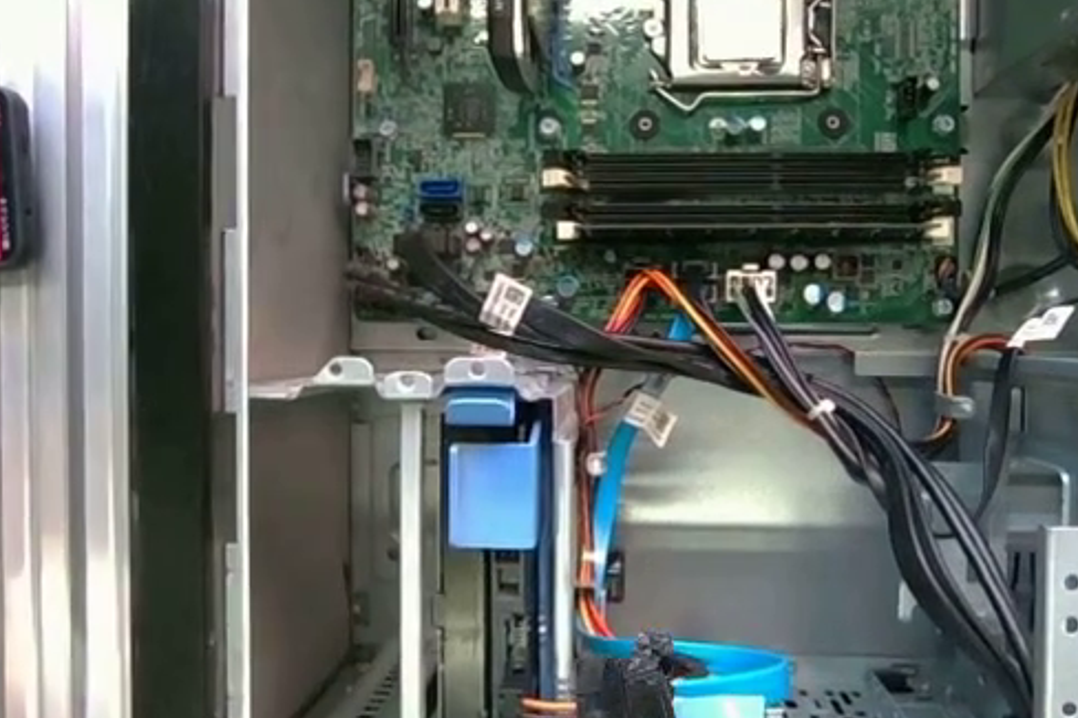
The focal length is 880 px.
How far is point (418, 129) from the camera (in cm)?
35.8
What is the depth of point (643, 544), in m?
0.372
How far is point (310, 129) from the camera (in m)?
0.315
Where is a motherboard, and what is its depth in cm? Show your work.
Position in the image: (659, 32)
Edge pixels: (356, 67), (959, 67)
Span in pixels = 959 − 356 = 603 px
Physical span ≈ 24.2 cm
Depth = focal length × physical span ÷ span in pixels = 880 × 24.2 ÷ 603 = 35.3 cm
